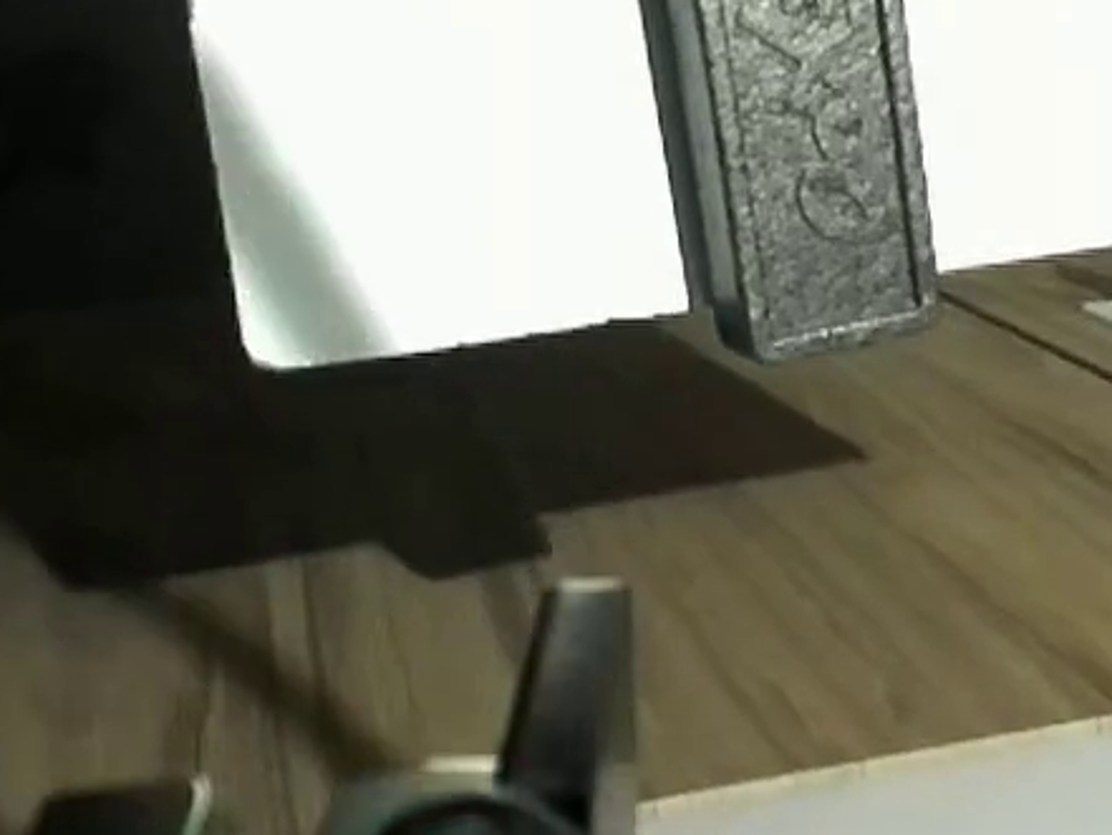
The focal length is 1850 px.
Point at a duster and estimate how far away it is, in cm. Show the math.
Location: (800, 89)
Opposite edges: (657, 97), (910, 65)
Size in the image = √((910 − 657)² + (97 − 65)²) = 255 px
Actual size ≈ 6.0 cm
Depth = focal length × actual size / size in the image = 1850 × 6.0 / 255 = 43.5 cm
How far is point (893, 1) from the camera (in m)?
0.424
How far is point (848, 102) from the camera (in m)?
0.425
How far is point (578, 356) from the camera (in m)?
1.035
